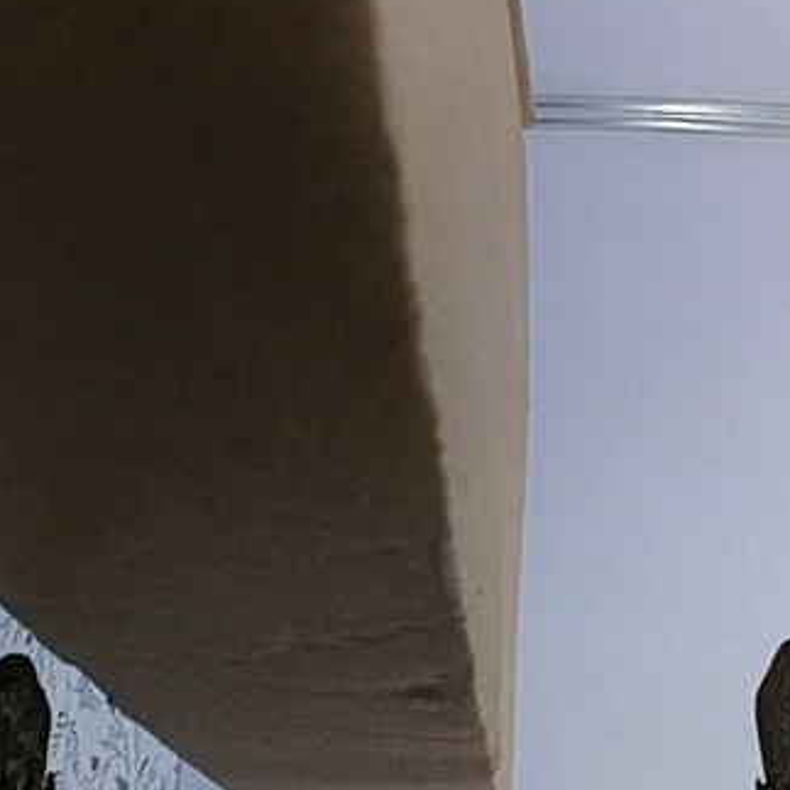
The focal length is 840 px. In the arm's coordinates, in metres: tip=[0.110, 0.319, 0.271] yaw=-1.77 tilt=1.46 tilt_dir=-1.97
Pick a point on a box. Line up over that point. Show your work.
Box: pixel (103, 169)
Spot straight below the gripper: (386, 705)
Offset right in the picture: about -0.008 m
Offset up in the picture: about 0.077 m
Picture right, in the arm's axes = (cos(yaw), sin(yaw)) = (cos(-1.77), sin(-1.77)) = (-0.198, -0.980)
Picture up, in the arm's axes = (-sin(yaw), cos(yaw)) = (0.980, -0.198)
Move = offset right * picture right + offset up * picture up = -0.008 * (-0.198, -0.980) + 0.077 * (0.980, -0.198) = (0.077, -0.007) m
New position = tip + move = (0.110, 0.319) + (0.077, -0.007) = (0.187, 0.312) m
Length of the move = sqrt(0.077^2 + (-0.007)^2) = 0.077 m
Already lined up (within 0.02 m)? 0.077 >= 0.02, so no
